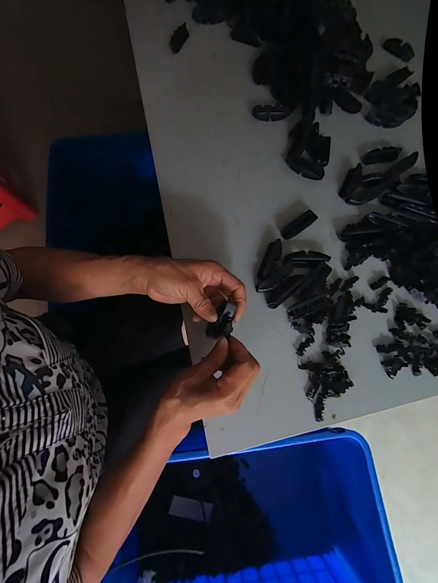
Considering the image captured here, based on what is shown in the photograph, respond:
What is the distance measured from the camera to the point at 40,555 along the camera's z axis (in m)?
0.178

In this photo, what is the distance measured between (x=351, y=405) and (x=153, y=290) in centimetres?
31.2

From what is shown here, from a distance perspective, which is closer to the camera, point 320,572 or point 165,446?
point 165,446

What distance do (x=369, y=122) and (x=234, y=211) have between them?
13.81 inches

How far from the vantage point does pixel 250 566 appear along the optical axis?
70.5 centimetres

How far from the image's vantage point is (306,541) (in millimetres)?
739

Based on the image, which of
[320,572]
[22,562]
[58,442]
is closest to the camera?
[22,562]

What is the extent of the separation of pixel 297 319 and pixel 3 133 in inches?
64.49

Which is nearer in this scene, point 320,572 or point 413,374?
point 413,374

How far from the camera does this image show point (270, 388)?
344 millimetres

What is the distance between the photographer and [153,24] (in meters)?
0.627

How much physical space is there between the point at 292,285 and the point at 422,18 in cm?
92.4

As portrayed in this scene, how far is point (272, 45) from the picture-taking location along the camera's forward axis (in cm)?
54.6

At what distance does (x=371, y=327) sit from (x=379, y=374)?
0.221ft

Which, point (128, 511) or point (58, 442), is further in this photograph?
point (128, 511)

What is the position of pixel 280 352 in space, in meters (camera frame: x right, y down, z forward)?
(0.090, 0.088, 0.360)

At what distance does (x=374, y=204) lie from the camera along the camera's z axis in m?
0.438

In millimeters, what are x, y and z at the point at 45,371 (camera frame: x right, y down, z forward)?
(-159, 74, 226)

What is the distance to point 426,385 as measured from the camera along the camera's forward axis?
0.354 m

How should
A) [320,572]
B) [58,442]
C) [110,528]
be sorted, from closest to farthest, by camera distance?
[58,442] < [110,528] < [320,572]

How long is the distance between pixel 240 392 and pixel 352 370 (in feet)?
0.658

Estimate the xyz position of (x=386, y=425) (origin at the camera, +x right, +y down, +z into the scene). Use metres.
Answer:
(0.592, 0.476, 0.878)

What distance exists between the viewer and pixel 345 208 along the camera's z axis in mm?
435
